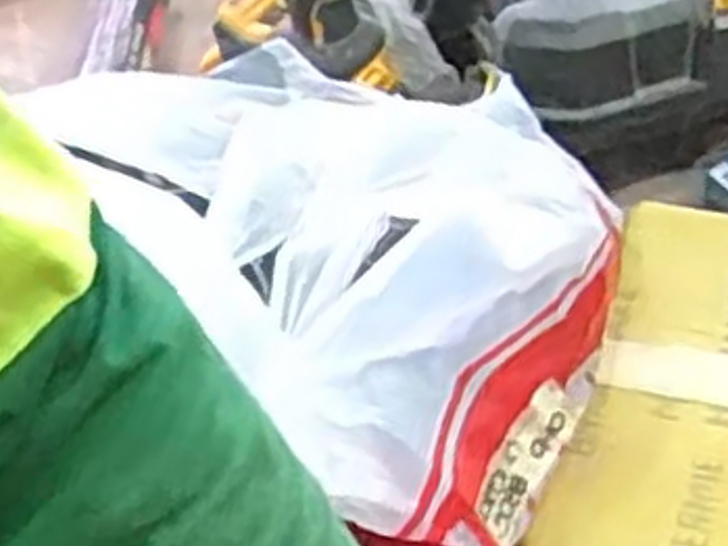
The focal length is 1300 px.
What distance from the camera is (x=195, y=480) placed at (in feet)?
1.089

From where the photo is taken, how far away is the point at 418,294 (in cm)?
48.3

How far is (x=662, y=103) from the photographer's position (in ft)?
2.231

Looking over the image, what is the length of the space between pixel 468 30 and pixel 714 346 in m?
0.254

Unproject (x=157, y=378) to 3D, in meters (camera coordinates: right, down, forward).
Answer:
(-0.051, 0.026, 0.336)

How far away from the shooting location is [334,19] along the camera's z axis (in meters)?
0.717

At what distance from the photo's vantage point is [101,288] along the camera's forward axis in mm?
341

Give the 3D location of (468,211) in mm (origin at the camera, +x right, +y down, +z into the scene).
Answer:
(43, -25, 530)

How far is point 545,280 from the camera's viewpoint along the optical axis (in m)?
0.516

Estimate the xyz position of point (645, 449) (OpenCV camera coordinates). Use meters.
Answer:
(0.124, 0.078, 0.565)

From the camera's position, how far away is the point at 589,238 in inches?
20.58

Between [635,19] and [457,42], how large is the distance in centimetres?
13.2

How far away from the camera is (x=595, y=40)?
64.2 centimetres

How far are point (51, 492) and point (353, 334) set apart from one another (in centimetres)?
17.2

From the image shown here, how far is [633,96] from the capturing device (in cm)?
66.8
